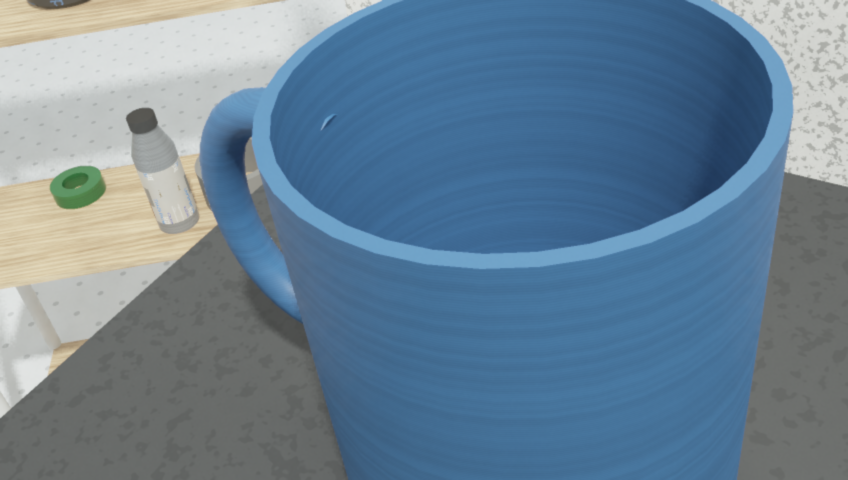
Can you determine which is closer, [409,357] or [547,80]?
[409,357]

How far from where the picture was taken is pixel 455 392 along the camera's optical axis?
0.148 m

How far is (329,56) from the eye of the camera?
0.606 feet

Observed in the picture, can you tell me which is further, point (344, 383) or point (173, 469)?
point (173, 469)

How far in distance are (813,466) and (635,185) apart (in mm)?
74

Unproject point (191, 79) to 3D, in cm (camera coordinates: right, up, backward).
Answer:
(-46.3, 32.0, -191.3)

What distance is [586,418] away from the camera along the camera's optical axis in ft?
0.491

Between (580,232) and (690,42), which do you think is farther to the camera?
(580,232)

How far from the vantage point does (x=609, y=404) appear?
14.8 centimetres

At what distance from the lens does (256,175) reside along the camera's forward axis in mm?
1057

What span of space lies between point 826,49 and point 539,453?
0.164m

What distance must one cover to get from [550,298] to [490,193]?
0.098 metres

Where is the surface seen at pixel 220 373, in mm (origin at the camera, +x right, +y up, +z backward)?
(-54, -36, -257)

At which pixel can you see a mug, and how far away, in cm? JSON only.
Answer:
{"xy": [519, 175], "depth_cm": 22.5}

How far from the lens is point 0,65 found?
2.058 meters

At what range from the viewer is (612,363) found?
14.3cm

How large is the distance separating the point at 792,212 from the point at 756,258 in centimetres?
13.9

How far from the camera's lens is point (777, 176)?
0.145 m
